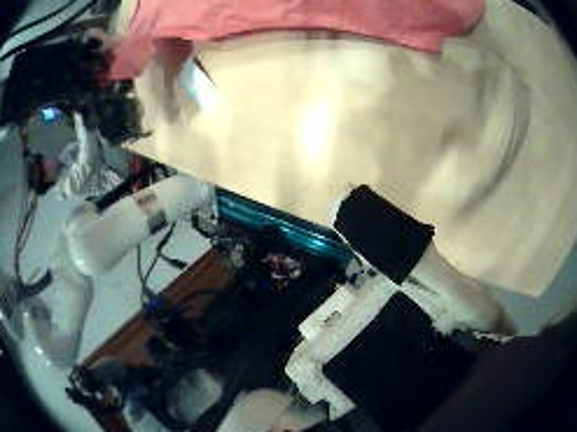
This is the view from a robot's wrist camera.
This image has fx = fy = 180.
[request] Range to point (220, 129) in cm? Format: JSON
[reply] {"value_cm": 24.4}
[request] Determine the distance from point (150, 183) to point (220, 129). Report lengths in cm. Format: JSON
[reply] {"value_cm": 164.4}
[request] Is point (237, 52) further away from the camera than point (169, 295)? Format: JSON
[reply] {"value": false}
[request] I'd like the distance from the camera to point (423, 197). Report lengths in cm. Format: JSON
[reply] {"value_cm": 16.8}
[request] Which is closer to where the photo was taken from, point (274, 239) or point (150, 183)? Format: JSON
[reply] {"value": "point (274, 239)"}
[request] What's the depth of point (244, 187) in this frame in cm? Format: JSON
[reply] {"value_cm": 28.6}
